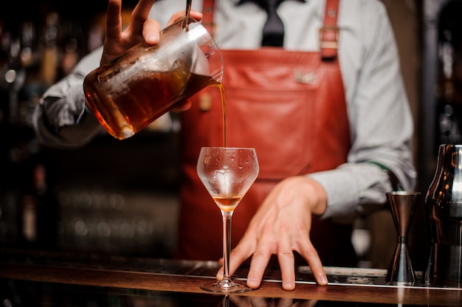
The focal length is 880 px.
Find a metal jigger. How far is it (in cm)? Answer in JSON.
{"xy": [402, 230], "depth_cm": 108.0}
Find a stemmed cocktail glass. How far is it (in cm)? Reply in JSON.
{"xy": [226, 195], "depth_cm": 105.0}
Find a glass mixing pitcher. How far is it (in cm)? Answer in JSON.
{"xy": [153, 77], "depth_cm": 100.3}
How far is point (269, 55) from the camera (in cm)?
145.0
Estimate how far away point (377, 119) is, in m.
1.442
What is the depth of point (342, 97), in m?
1.457
